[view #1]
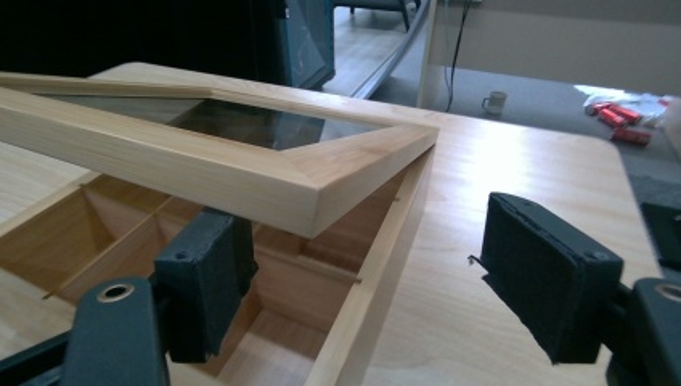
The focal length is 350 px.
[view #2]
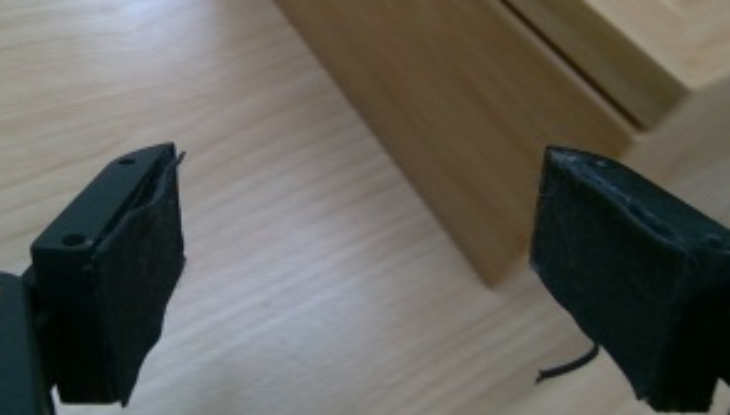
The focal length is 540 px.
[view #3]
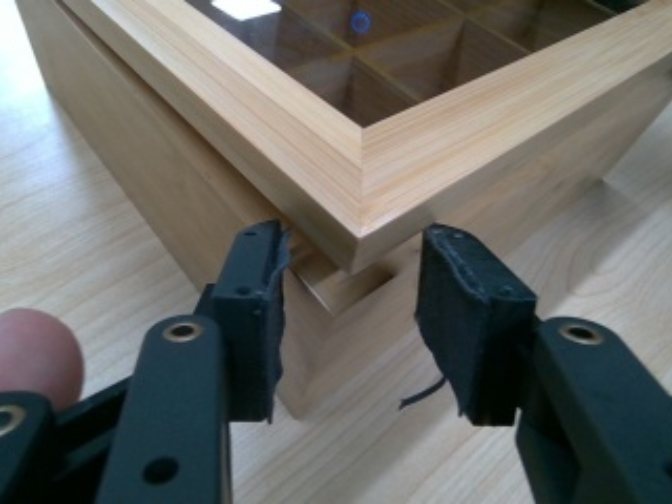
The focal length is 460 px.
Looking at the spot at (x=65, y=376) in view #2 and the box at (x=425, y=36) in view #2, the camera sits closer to the spot at (x=65, y=376) in view #2.
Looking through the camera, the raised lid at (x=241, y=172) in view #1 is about 3 inches away.
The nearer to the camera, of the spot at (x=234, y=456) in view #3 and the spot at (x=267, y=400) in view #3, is the spot at (x=267, y=400) in view #3.
